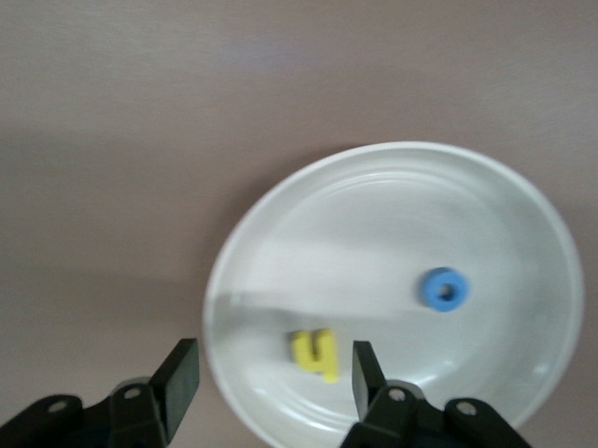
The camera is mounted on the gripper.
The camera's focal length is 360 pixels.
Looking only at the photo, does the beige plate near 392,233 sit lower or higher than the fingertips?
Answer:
Higher.
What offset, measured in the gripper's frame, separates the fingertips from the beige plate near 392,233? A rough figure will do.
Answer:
6 cm to the right, then 5 cm up, then 4 cm forward.
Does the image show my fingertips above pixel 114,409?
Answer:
Yes.
